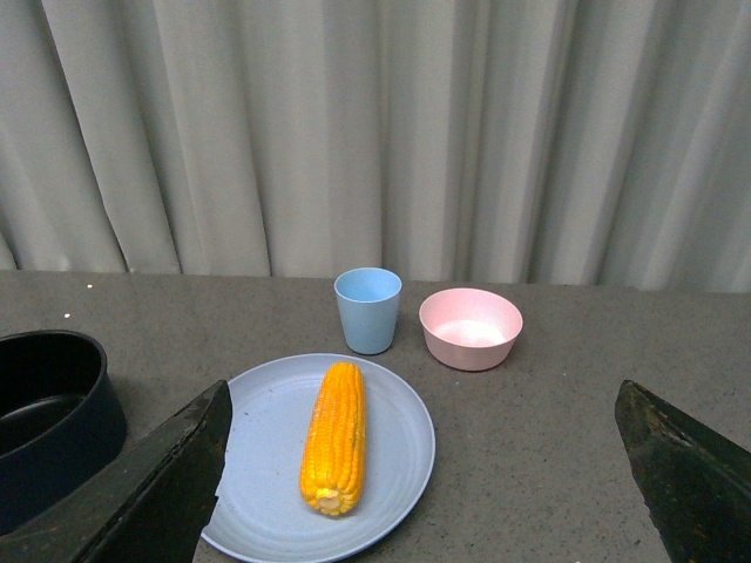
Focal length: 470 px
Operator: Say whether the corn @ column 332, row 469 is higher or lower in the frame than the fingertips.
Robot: lower
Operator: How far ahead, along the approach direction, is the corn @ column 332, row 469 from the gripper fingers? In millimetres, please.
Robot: 164
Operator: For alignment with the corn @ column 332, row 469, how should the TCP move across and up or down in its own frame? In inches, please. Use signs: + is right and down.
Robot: (-1.6, 9.1)
